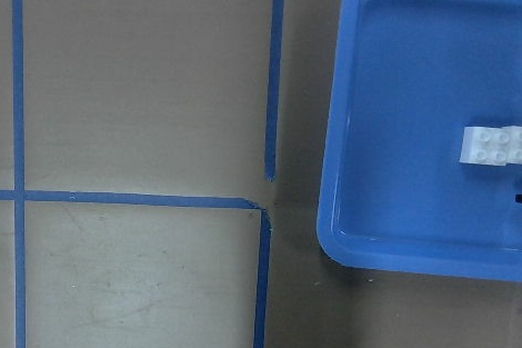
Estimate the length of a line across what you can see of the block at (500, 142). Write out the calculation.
Actual size ~ 3.4 cm
Edge pixels: (500, 127), (500, 166)
Apparent size = 166 - 127 = 39 px
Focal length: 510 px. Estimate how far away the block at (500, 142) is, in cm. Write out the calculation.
Depth = focal length * actual size / apparent size = 510 * 3.4 / 39 = 44.5 cm
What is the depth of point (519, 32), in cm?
45.5
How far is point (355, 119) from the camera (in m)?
0.475
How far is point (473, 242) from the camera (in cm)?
48.4
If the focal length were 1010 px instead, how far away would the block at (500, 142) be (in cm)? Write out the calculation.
Depth = focal length * actual size / apparent size = 1010 * 3.4 / 39 = 88.1 cm
